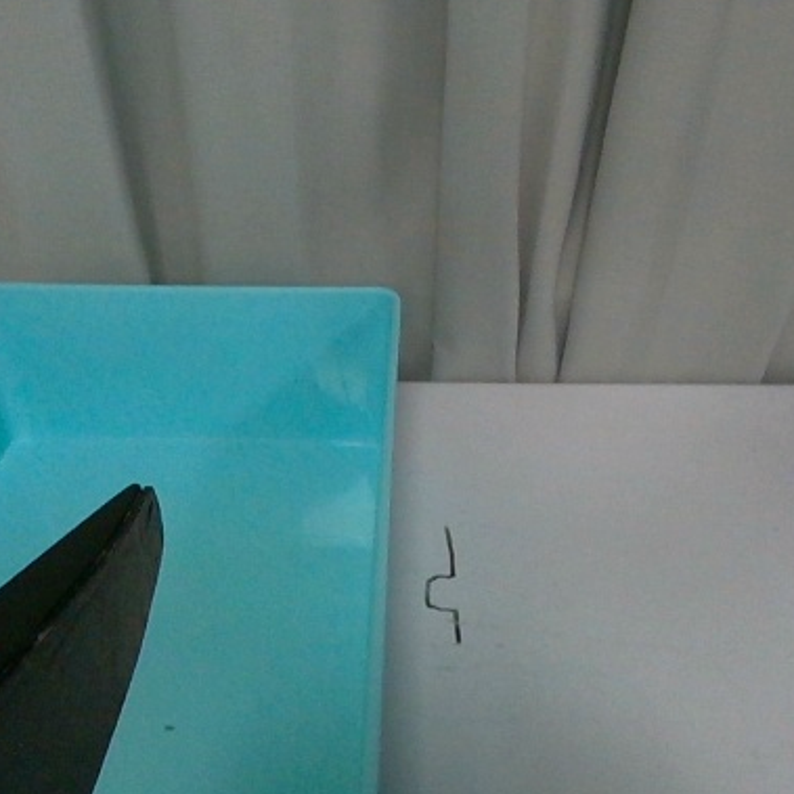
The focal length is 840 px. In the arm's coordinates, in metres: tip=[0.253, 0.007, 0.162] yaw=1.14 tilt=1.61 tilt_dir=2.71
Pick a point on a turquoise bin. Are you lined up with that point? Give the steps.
Turquoise bin: pixel (183, 298)
Going straight down, the gripper lands: below the image
Error right in the image ≈ -0.127 m
Error up in the image ≈ 0.324 m
Image right, in the arm's axes = (cos(yaw), sin(yaw)) = (cos(1.14), sin(1.14)) = (0.418, 0.909)
Image up, in the arm's axes = (-sin(yaw), cos(yaw)) = (-0.909, 0.418)
Move = error right · image right + error up · image up = -0.127 · (0.418, 0.909) + 0.324 · (-0.909, 0.418) = (-0.348, 0.020) m
Goal = tip + move = (0.253, 0.007) + (-0.348, 0.020) = (-0.095, 0.027) m
Distance to move = √((-0.348)² + 0.020²) = 0.349 m
Lined up (within 0.02 m)? 0.349 ≥ 0.02, so no
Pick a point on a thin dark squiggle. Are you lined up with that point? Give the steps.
Thin dark squiggle: pixel (451, 564)
Going straight down, the gripper lands: below the image
Error right in the image ≈ 0.019 m
Error up in the image ≈ 0.240 m
Image right, in the arm's axes = (cos(yaw), sin(yaw)) = (cos(1.14), sin(1.14)) = (0.418, 0.909)
Image up, in the arm's axes = (-sin(yaw), cos(yaw)) = (-0.909, 0.418)
Move = error right · image right + error up · image up = 0.019 · (0.418, 0.909) + 0.240 · (-0.909, 0.418) = (-0.210, 0.118) m
Goal = tip + move = (0.253, 0.007) + (-0.210, 0.118) = (0.043, 0.125) m
Distance to move = √((-0.210)² + 0.118²) = 0.241 m
Lined up (within 0.02 m)? 0.241 ≥ 0.02, so no
